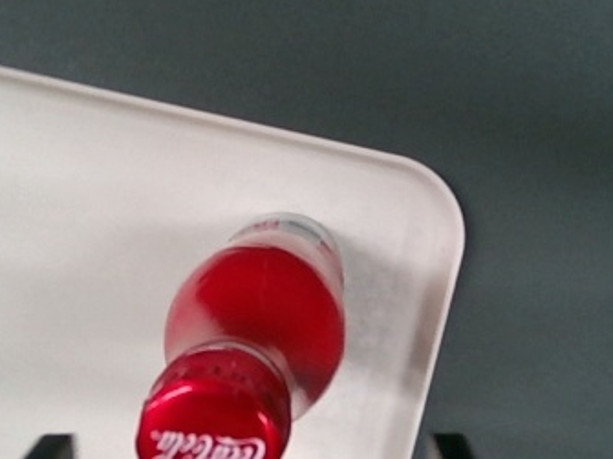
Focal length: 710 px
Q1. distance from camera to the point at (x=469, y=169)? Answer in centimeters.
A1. 31.1 cm

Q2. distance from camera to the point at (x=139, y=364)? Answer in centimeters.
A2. 31.8 cm

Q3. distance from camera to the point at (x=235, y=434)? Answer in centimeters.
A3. 13.3 cm

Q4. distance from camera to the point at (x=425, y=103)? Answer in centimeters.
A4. 30.8 cm

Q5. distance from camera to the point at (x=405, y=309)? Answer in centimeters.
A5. 31.6 cm

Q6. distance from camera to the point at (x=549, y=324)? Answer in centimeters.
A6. 31.7 cm

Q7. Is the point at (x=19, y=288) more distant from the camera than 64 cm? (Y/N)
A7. N

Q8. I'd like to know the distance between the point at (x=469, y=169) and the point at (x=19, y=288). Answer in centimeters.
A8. 20.8 cm

